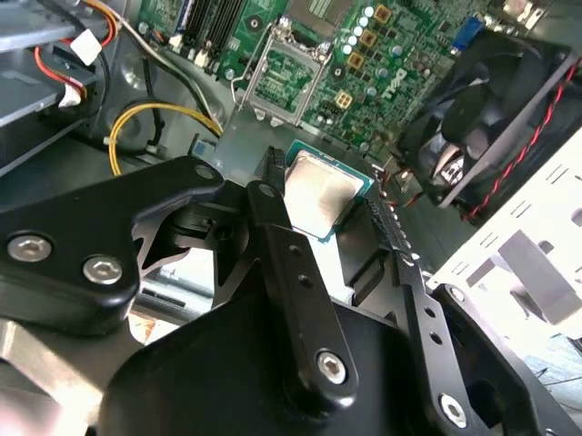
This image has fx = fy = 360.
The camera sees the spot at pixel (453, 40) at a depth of twenty-eight centimetres.
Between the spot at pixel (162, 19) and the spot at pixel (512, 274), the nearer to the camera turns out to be the spot at pixel (162, 19).
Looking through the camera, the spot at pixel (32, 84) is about twenty-four centimetres away.
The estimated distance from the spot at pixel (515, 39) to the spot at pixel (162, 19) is twenty-four centimetres.
